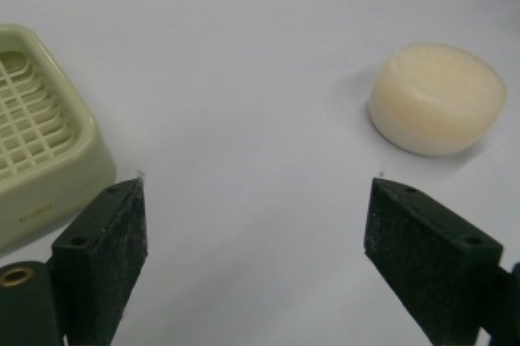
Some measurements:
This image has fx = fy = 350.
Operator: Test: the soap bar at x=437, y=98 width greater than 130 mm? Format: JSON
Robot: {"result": false}
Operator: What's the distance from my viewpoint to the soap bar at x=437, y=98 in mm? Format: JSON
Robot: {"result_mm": 178}
